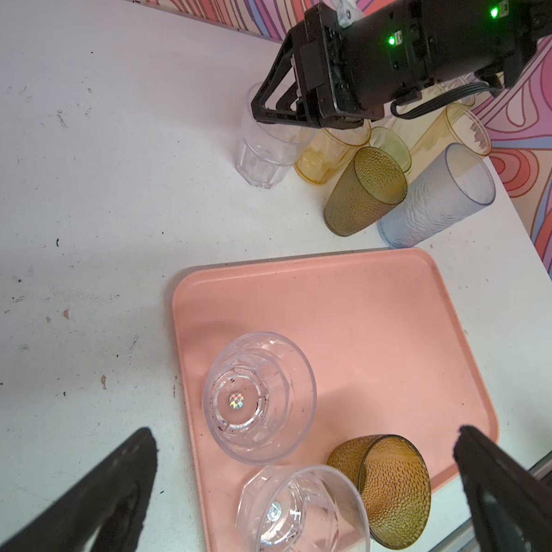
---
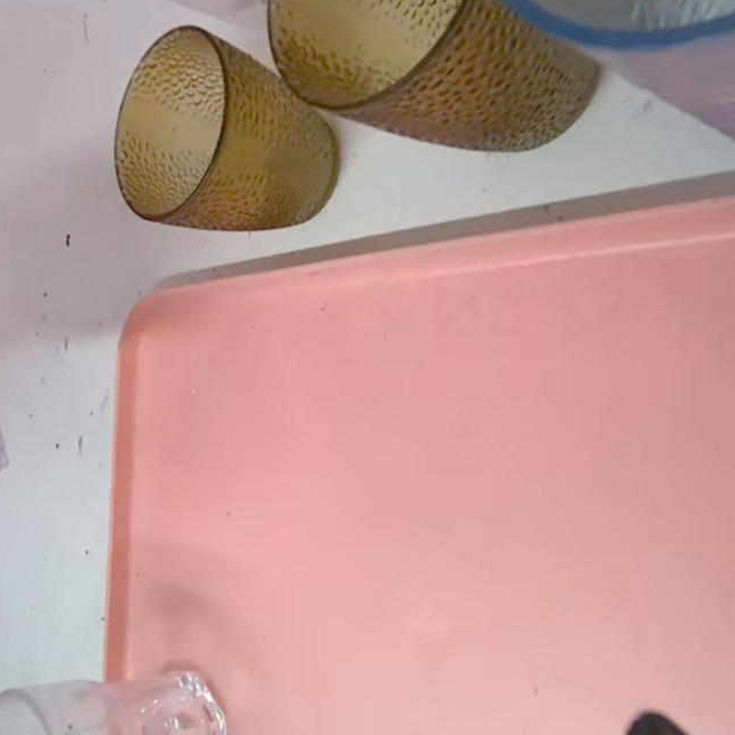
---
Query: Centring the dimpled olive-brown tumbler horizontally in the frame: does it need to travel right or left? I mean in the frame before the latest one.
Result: Left
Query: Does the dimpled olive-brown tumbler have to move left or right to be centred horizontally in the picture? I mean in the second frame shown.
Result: Right
